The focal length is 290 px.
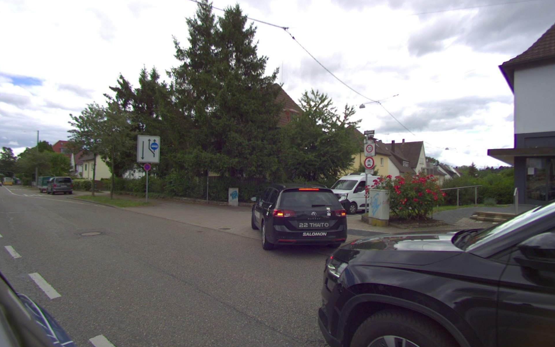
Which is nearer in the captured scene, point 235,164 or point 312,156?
point 235,164

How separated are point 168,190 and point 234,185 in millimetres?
5544

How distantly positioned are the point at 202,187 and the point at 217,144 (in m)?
2.98

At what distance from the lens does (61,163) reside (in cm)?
7346

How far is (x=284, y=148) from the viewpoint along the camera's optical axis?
19.1 meters

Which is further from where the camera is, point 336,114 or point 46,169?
point 46,169

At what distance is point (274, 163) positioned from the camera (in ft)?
60.1

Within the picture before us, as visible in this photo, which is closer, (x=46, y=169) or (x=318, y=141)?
(x=318, y=141)

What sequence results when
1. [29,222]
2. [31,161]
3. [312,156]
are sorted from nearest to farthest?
[29,222] → [312,156] → [31,161]

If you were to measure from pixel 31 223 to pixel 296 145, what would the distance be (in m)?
19.6

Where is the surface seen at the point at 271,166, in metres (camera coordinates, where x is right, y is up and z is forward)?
(-0.39, 0.40, 18.23)

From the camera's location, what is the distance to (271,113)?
20.7m

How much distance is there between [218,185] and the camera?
1837 centimetres

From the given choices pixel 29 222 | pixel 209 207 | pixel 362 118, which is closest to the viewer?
pixel 29 222

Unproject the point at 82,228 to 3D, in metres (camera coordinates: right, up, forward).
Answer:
(-5.80, -1.59, 8.54)

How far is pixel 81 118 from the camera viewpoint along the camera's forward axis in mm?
22645

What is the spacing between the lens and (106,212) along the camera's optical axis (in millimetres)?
13483

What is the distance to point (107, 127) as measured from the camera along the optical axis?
20357 millimetres

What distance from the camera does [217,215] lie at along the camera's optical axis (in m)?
12.7

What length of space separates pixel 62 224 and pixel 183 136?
415 inches

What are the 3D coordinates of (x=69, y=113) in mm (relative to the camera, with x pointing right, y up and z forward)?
(-16023, 4512, 22136)

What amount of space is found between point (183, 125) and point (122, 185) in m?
13.6

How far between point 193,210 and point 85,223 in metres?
5.89
